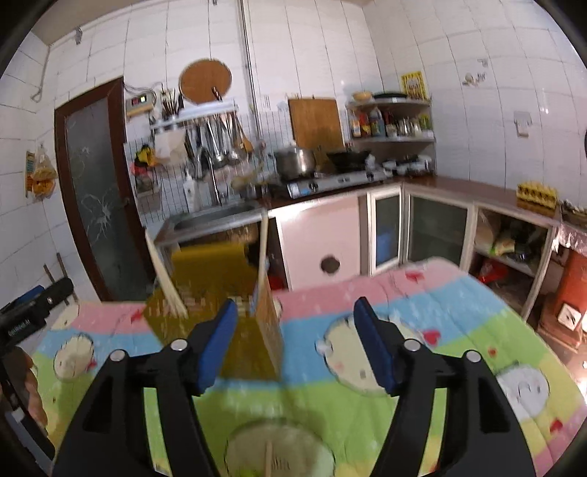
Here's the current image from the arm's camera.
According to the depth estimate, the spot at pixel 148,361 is six centimetres from the camera.
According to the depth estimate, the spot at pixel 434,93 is one hundred thirty centimetres from the camera.
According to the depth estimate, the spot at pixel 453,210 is one hundred seven centimetres from the camera.
